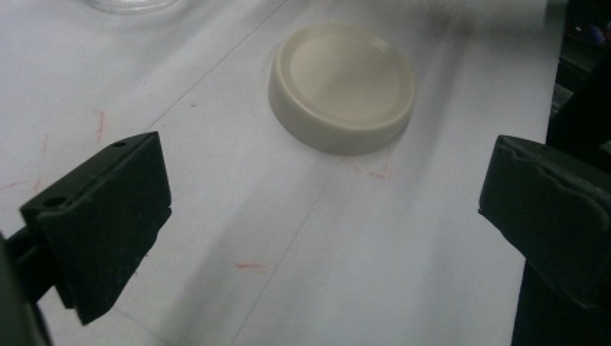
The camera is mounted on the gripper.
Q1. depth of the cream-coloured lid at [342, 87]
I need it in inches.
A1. Around 6.7 inches

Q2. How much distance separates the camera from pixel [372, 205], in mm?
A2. Around 161 millimetres

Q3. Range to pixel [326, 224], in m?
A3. Around 0.153 metres

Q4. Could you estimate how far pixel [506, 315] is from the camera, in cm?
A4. Around 14.8 centimetres

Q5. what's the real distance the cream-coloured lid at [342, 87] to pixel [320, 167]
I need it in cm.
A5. Around 4.5 centimetres

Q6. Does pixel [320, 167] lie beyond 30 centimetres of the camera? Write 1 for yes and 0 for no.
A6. 0

